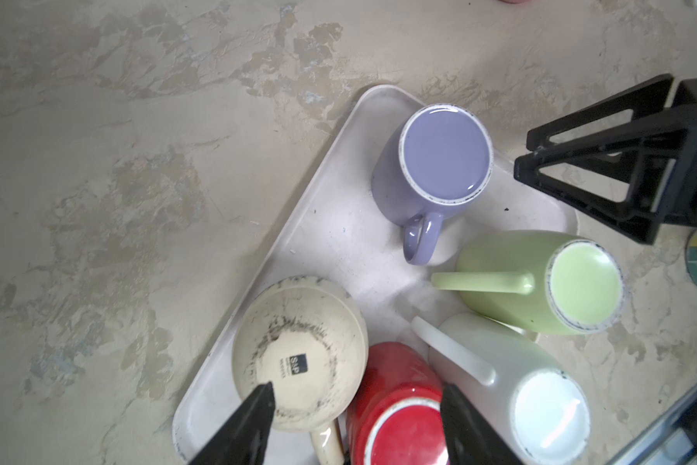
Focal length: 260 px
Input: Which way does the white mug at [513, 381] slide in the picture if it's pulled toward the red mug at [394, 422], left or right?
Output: Left
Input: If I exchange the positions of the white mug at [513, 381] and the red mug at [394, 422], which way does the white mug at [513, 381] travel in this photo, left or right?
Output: Left
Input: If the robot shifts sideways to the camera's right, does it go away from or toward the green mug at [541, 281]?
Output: Toward
